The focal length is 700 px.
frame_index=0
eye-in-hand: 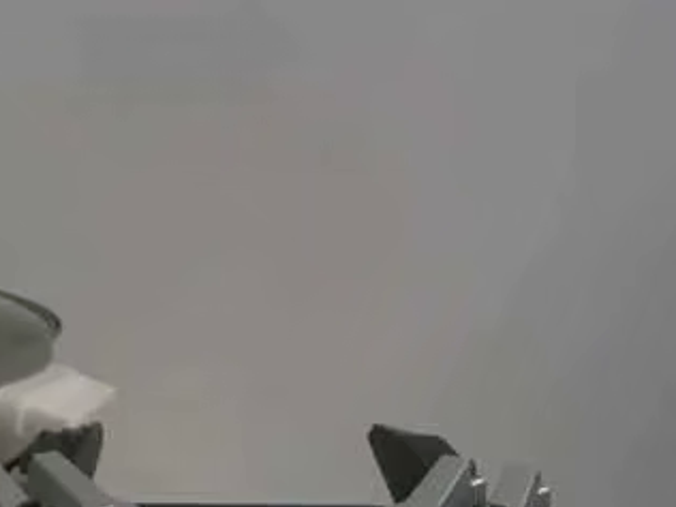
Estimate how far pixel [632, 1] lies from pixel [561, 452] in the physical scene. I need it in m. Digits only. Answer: 0.374
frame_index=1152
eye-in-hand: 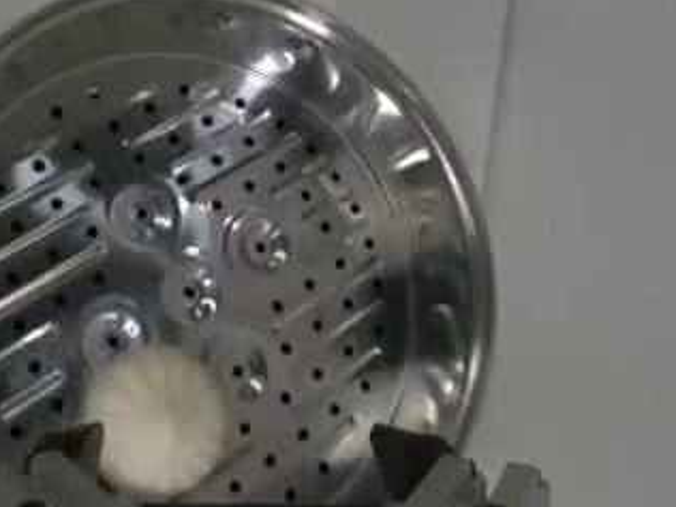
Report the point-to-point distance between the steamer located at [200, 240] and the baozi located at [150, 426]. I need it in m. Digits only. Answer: 0.119
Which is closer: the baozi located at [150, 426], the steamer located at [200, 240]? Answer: baozi
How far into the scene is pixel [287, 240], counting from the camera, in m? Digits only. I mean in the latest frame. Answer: 0.423
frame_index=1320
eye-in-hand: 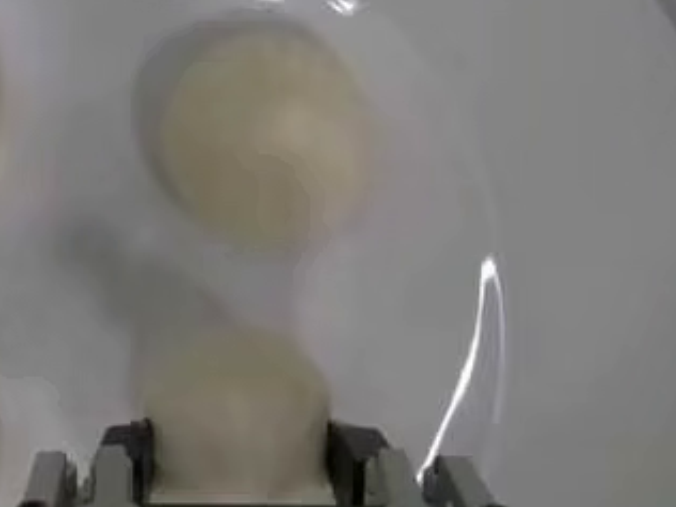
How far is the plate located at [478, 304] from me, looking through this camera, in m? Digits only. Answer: 0.320
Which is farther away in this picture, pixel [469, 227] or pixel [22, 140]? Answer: pixel [469, 227]
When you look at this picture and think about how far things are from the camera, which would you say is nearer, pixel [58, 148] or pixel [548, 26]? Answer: pixel [58, 148]
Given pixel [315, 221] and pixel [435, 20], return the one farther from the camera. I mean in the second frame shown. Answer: pixel [435, 20]
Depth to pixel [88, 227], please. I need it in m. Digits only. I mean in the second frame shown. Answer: 0.373
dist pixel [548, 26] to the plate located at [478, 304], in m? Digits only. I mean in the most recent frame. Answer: 0.137
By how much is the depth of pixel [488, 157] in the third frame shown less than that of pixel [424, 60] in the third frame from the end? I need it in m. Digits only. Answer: 0.294
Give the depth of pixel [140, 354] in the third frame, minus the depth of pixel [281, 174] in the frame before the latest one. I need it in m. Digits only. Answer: -0.163
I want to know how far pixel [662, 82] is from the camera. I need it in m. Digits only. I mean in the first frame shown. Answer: 0.617
